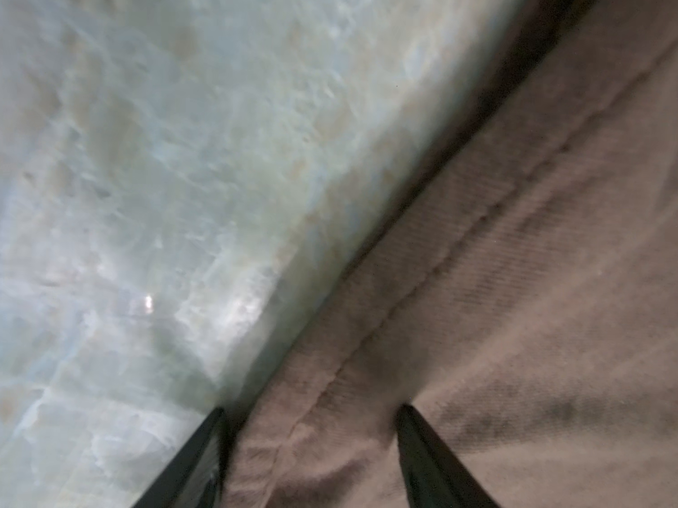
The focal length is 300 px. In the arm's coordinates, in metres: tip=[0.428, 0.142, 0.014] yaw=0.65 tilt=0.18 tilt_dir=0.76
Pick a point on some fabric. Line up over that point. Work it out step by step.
Fabric: pixel (567, 409)
Where the gripper would land: (310, 420)
Error right in the image ≈ 0.089 m
Error up in the image ≈ -0.006 m (as if seen from straight overhead; perspective puts the point's pixel above the landing spot)
Image right, in the arm's axes = (cos(yaw), sin(yaw)) = (cos(0.65), sin(0.65)) = (0.796, 0.605)
Image up, in the arm's axes = (-sin(yaw), cos(yaw)) = (-0.605, 0.796)
Move = error right · image right + error up · image up = 0.089 · (0.796, 0.605) + (-0.006) · (-0.605, 0.796) = (0.074, 0.049) m
Goal = tip + move = (0.428, 0.142) + (0.074, 0.049) = (0.502, 0.191) m
Distance to move = √(0.074² + 0.049²) = 0.089 m
Lined up before moving (within 0.02 m)? 0.089 ≥ 0.02, so no
